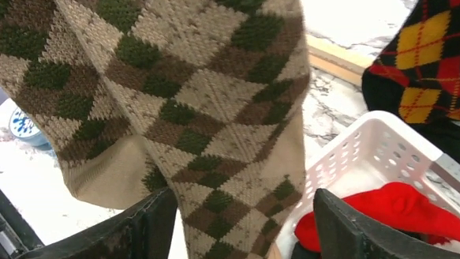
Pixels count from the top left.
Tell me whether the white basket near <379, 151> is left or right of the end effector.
From what I can see, right.
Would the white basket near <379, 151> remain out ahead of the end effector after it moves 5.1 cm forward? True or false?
True.
